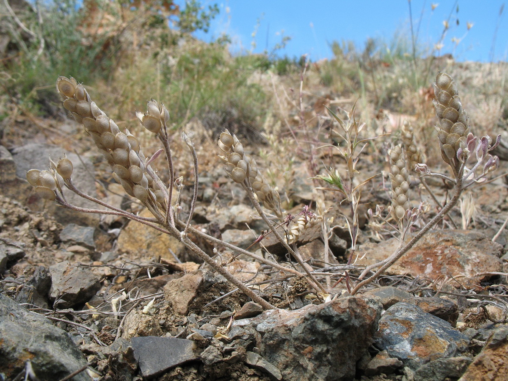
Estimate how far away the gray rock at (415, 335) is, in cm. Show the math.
Edge pixels: (385, 311), (464, 352)
True size ≈ 2.6 cm
Apparent size = √((464 - 385)² + (352 - 311)²) = 89 px
Focal length ≈ 480 px
Depth = focal length × true size / apparent size = 480 × 2.6 / 89 = 14.0 cm
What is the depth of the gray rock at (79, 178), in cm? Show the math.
Edge pixels: (26, 144), (98, 225)
True size ≈ 7.4 cm
Apparent size = √((98 - 26)² + (225 - 144)²) = 108 px
Depth = focal length × true size / apparent size = 480 × 7.4 / 108 = 32.9 cm
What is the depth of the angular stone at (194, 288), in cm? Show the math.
Edge pixels: (170, 302), (221, 280)
True size ≈ 2.0 cm
Apparent size = √((221 - 170)² + (302 - 280)²) = 56 px
Depth = focal length × true size / apparent size = 480 × 2.0 / 56 = 17.1 cm
